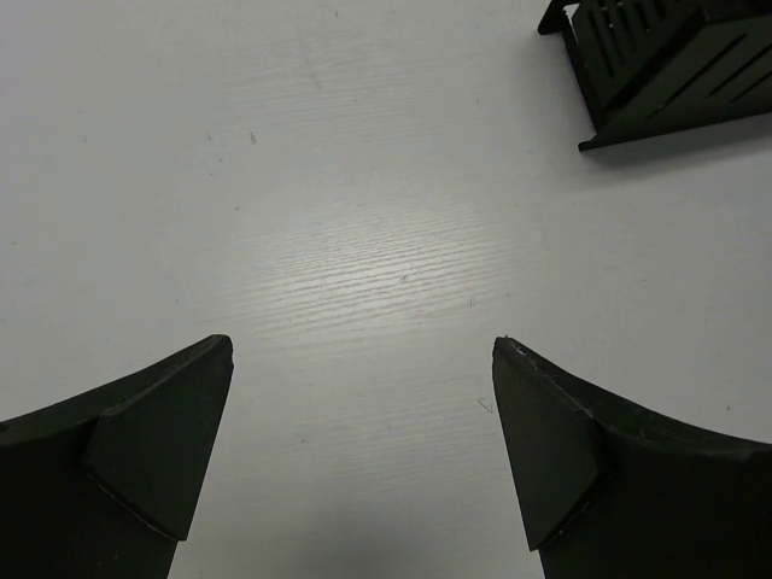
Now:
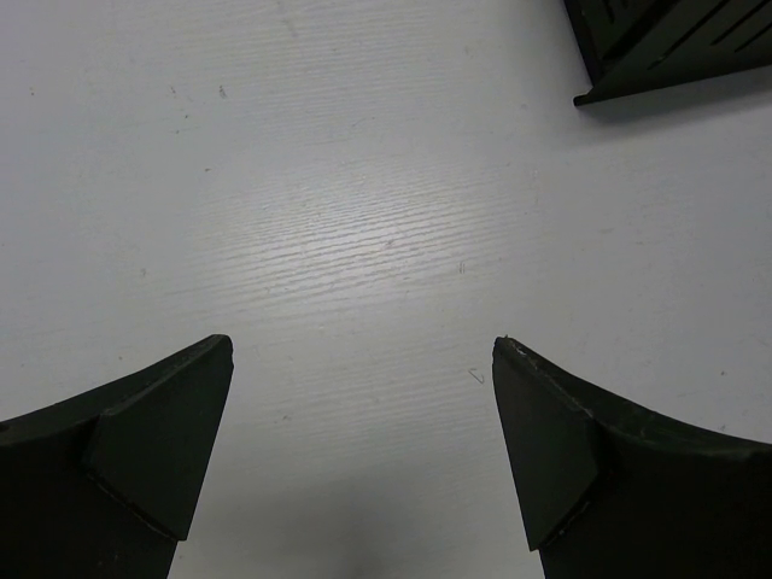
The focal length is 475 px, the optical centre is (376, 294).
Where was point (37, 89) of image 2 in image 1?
[90, 137]
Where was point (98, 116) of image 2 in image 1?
[141, 160]
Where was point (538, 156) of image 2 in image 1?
[545, 197]
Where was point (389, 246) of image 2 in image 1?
[403, 281]
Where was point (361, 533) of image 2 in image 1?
[372, 556]
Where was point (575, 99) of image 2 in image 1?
[580, 145]
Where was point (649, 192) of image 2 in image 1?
[652, 232]
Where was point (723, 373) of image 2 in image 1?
[728, 407]
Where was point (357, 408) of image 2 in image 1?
[371, 433]
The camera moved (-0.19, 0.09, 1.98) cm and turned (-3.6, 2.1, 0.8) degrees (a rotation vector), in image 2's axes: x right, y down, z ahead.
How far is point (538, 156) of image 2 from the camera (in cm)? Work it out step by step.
Match in image 1: (545, 197)
Lens distortion: small
Corrected for the turn = (545, 197) rotated by (3.6, -2.1, -0.8) degrees = (526, 165)
Disparity in x = 526 - 538 = -12 px
Pixels from centre = 526 - 376 = 150 px
Depth = (focal length * move right - pixels from centre * move ahead) / disparity = (475 * (-0.19) - 150 * 1.98) / (-12) = (-90.25 - 297) / (-12) = -387.25 / (-12) = 32.3 cm
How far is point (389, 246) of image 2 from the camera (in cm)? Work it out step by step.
Match in image 1: (403, 281)
Lens distortion: small
Corrected for the turn = (403, 281) rotated by (3.6, -2.1, -0.8) degrees = (385, 251)
Disparity in y = 251 - 246 = 5 px, too small to triangulate
Depth by eye ~ 30.2 cm
